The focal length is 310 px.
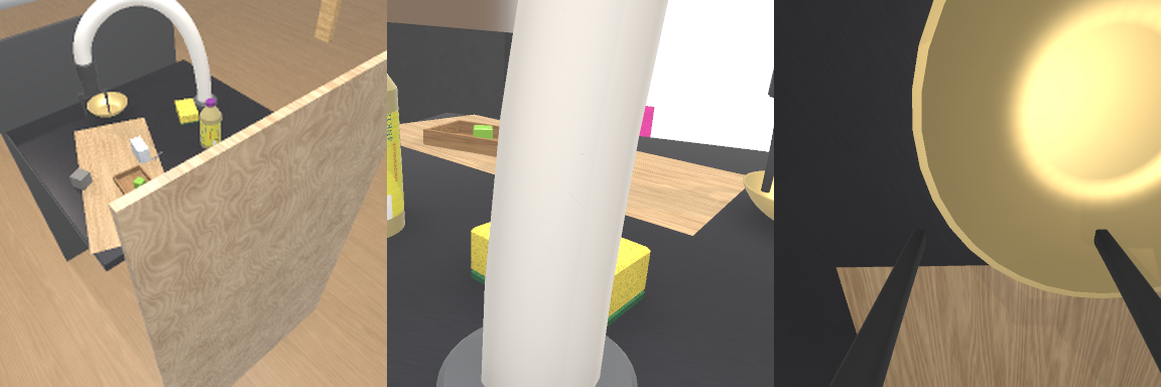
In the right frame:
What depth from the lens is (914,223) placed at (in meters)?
0.163

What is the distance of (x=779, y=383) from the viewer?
23.4 cm

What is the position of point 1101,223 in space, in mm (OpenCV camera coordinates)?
(64, 14, 144)

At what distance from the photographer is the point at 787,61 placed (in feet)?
0.427

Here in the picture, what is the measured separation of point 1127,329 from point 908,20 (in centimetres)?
21.1

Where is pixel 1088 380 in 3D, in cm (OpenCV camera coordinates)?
(8.7, 13.5, 21.8)

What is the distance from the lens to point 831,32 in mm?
124

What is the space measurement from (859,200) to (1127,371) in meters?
0.213

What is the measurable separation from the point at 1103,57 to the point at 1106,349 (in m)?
0.183

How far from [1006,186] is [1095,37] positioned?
0.068 metres

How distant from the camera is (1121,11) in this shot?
0.111 m

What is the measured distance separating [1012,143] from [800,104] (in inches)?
3.67

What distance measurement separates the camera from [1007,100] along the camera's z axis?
127mm

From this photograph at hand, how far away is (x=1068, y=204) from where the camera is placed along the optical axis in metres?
0.146

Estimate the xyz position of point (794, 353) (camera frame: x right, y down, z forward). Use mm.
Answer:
(-117, 109, 217)

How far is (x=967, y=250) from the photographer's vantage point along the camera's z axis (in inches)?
6.69

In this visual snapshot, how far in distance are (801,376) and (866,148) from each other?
0.617ft

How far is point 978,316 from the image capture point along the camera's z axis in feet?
0.632
